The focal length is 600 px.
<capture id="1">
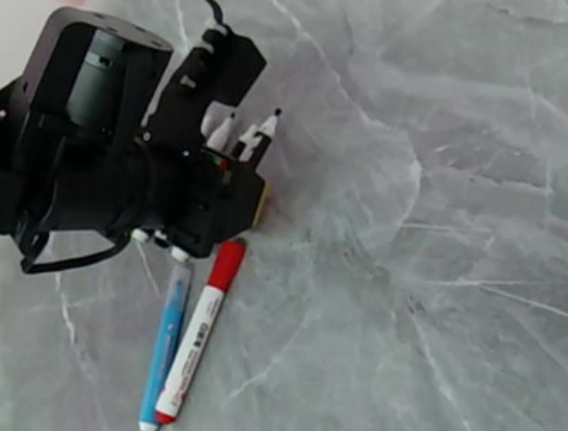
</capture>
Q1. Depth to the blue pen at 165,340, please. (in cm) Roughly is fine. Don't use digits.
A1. forty-four centimetres

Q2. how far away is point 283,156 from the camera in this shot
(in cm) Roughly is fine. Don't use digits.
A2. forty-nine centimetres

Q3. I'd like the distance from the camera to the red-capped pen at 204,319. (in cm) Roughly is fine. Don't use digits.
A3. forty-three centimetres

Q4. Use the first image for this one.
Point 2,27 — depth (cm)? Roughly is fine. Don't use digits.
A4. seventy-five centimetres

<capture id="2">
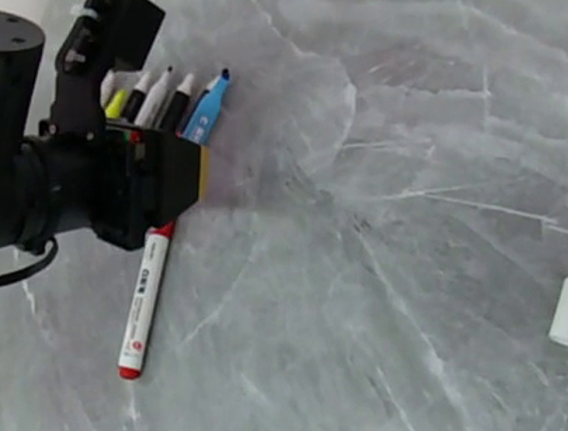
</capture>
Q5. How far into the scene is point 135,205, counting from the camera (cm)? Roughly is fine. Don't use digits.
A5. thirty-two centimetres

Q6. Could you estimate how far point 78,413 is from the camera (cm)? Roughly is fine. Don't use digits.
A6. forty-two centimetres

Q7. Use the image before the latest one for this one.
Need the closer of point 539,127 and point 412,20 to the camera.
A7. point 539,127

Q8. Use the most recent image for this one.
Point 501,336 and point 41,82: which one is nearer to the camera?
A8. point 501,336

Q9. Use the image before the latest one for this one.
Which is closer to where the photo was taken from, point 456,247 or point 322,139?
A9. point 456,247

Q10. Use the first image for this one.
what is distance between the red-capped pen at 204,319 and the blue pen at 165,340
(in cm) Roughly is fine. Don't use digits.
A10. four centimetres

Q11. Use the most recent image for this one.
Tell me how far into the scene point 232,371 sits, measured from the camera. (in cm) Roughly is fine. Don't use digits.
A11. thirty-seven centimetres

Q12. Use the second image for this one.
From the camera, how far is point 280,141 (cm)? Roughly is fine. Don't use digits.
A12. forty-two centimetres

